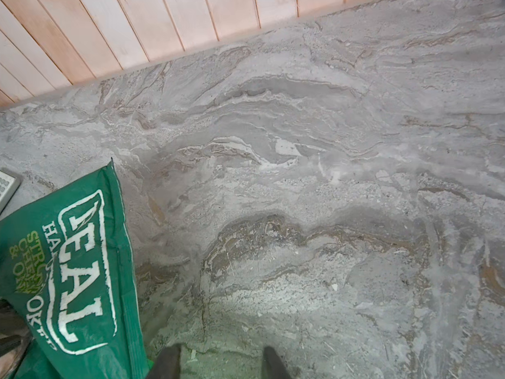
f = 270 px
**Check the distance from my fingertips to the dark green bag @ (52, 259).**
196 mm

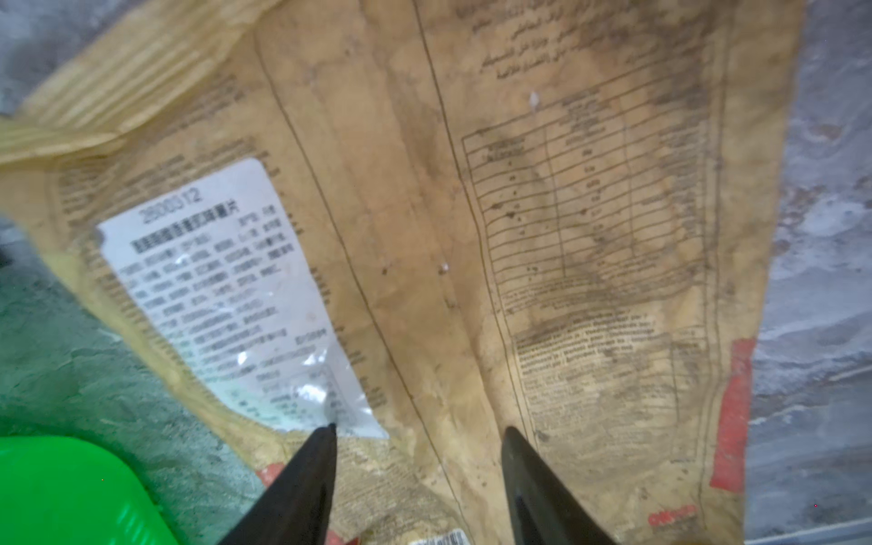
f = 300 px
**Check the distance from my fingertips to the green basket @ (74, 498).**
163 mm

